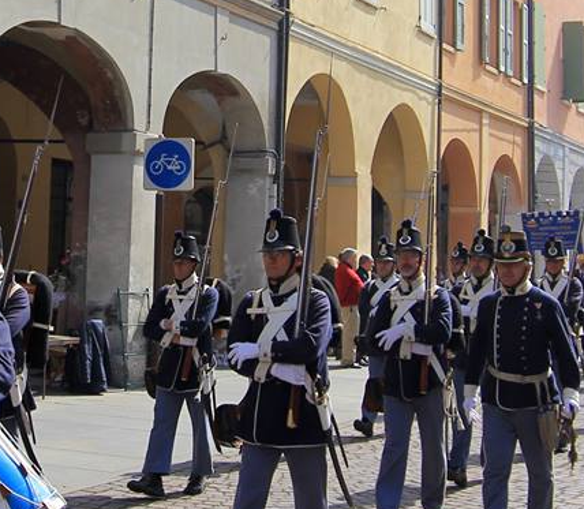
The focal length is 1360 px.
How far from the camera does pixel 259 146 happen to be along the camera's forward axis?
20112 millimetres

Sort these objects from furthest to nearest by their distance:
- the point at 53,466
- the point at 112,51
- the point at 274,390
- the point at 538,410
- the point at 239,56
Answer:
the point at 239,56 > the point at 112,51 > the point at 53,466 > the point at 538,410 > the point at 274,390

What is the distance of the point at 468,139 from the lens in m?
29.0

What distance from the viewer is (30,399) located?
961cm

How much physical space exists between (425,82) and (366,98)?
322 cm

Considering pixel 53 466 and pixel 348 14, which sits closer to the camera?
pixel 53 466

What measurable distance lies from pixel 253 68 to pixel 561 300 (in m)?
6.85

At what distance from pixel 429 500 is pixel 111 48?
8.28 meters

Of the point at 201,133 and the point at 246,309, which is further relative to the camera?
the point at 201,133

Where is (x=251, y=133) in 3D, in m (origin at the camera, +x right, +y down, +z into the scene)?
(-0.60, -1.80, 20.12)

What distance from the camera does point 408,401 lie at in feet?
31.9

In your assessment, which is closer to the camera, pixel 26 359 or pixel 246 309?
pixel 246 309

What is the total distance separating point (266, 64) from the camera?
2008 cm

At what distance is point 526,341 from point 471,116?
20997 millimetres

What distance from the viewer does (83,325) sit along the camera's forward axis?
16134 millimetres

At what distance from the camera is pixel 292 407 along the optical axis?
713 cm

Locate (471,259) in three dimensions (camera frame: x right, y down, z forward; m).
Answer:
(1.66, 0.04, 12.87)

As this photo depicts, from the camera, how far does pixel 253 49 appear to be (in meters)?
19.6

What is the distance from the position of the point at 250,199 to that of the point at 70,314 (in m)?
3.69

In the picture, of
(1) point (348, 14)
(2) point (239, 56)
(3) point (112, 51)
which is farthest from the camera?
(1) point (348, 14)

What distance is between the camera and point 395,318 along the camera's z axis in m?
10.0

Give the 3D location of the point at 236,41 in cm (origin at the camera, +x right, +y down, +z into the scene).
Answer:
(-78, -302, 1914)

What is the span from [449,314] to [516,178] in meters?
23.7
